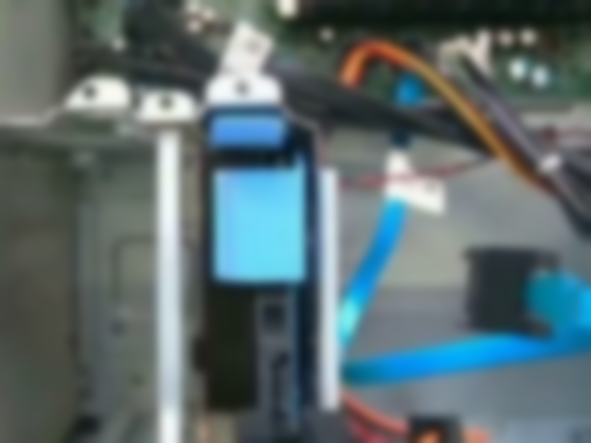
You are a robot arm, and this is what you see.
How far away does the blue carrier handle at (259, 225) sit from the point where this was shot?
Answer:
~0.169 meters
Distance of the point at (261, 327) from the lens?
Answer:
~0.176 meters
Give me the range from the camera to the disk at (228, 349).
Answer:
~0.175 meters
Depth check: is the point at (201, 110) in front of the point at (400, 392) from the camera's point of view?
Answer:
Yes
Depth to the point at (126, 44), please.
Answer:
~0.292 meters
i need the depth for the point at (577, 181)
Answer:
~0.260 meters
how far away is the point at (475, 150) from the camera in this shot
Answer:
~0.264 meters
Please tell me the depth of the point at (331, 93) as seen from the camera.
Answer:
~0.243 meters
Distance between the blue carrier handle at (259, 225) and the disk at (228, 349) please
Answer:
~0.031 meters
